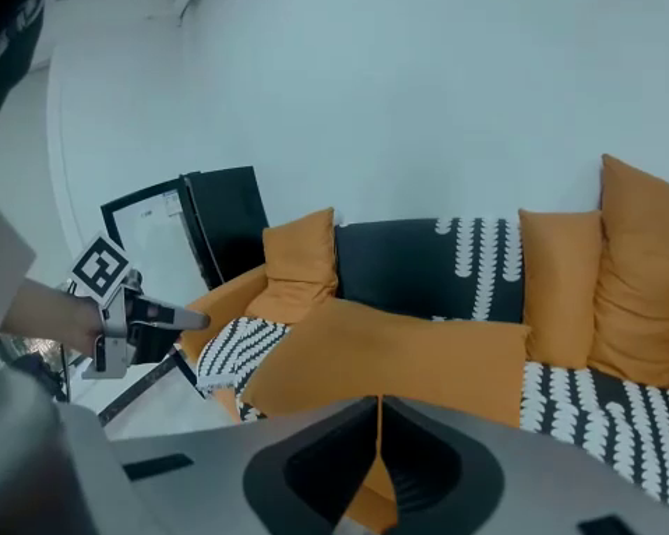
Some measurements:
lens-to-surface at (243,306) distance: 91 centimeters
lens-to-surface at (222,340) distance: 78 centimeters
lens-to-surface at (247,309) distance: 89 centimeters
